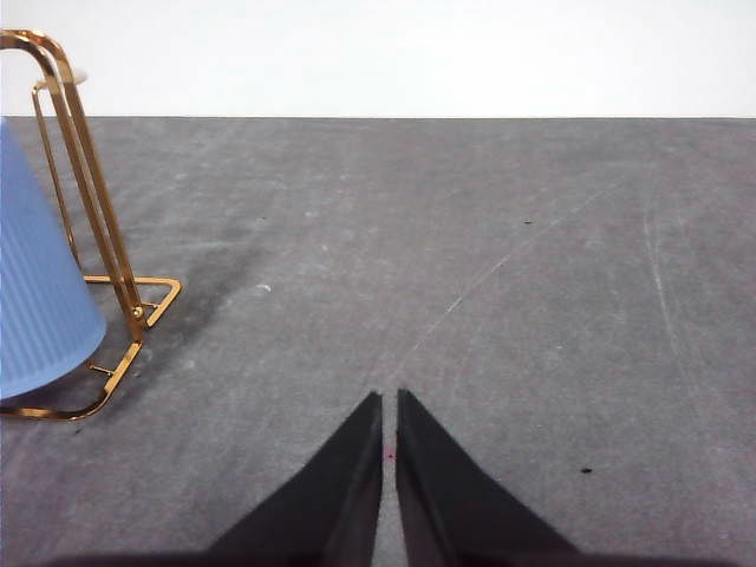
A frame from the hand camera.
[request] Is the rack near (100, 235) beyond where the jaws end up after a 4 inches advance along their pointing direction?
[reply] yes
[request] hmm, the rack near (100, 235)... left of my hand or right?
[reply] left
